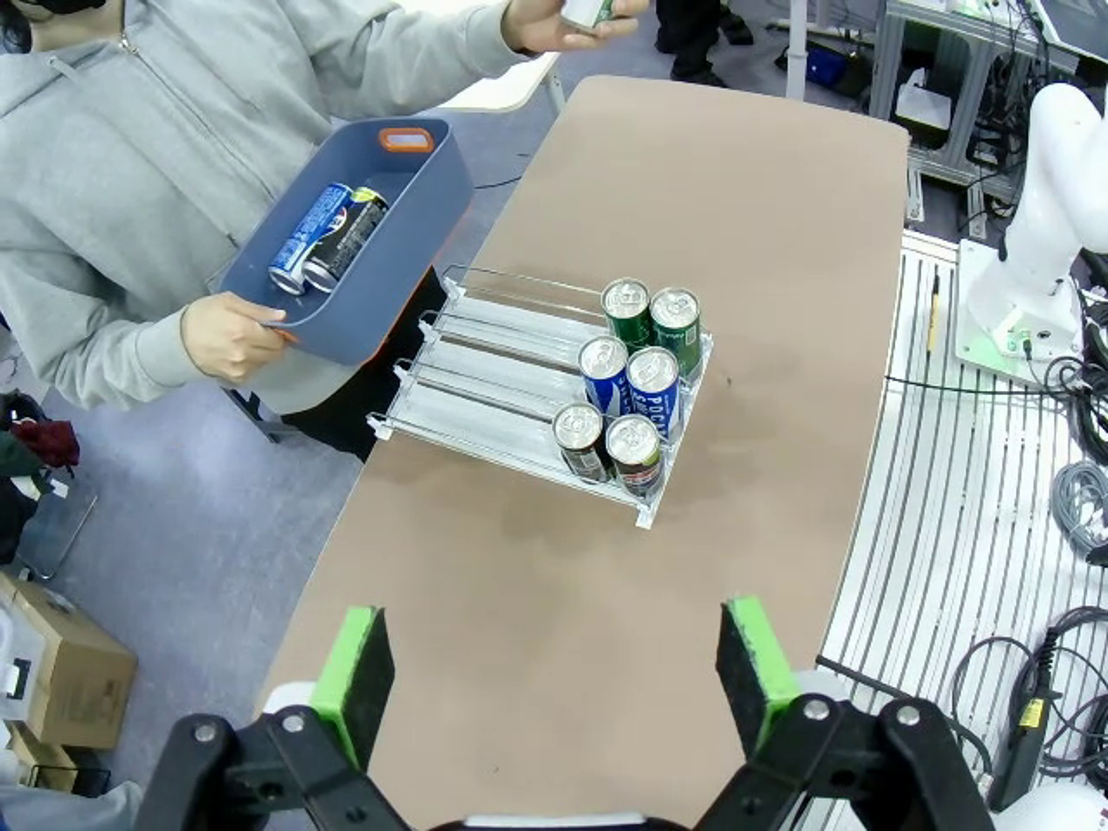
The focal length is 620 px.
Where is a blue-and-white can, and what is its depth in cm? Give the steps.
Position in the image: (651, 367)
Edge pixels: (632, 396), (679, 392)
Apparent size = sqrt((679 - 632)**2 + (396 - 392)**2) = 47 px
Physical size ~ 4.9 cm
Distance from the camera = focal length * physical size / apparent size = 620 * 4.9 / 47 = 64.6 cm
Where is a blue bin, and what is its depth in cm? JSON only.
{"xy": [405, 156], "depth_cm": 68.9}
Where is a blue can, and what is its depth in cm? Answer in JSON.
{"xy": [601, 359], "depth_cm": 62.1}
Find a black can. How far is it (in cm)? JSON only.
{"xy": [333, 255], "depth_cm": 61.5}
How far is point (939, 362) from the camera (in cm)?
82.8
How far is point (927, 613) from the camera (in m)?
0.684
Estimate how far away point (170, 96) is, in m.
0.498
